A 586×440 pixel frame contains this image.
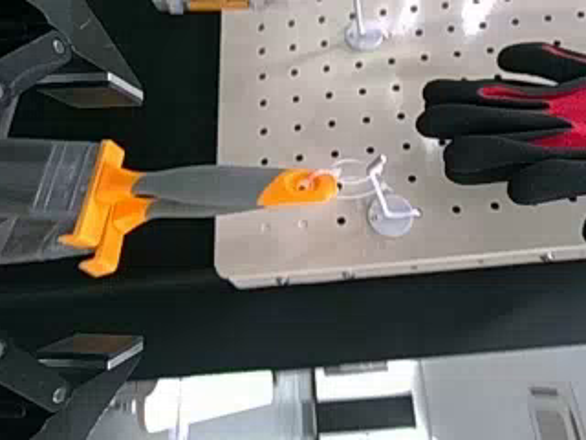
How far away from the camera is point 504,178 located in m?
0.195

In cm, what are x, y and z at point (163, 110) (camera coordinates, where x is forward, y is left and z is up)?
(39.4, 12.5, 10.6)

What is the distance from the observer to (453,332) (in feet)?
0.950

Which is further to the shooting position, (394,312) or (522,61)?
(394,312)

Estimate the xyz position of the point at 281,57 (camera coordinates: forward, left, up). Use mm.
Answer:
(365, 11, 149)

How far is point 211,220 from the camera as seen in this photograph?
0.329m

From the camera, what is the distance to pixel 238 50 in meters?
0.375

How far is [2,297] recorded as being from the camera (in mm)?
342

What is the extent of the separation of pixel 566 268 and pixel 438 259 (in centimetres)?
10.9

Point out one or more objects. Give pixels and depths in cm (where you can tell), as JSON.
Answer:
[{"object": "putty knives", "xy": [193, 189], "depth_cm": 22.6}, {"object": "white hook", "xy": [385, 197]}]

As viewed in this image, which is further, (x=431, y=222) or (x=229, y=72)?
(x=229, y=72)

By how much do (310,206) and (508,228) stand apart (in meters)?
0.148

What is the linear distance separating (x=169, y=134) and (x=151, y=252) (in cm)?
12.0

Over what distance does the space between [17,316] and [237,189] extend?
25.5 cm

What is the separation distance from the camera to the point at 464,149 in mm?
179

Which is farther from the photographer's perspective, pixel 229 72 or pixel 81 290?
pixel 229 72

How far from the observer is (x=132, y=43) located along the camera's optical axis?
1.416 ft

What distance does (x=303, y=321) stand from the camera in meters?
0.309
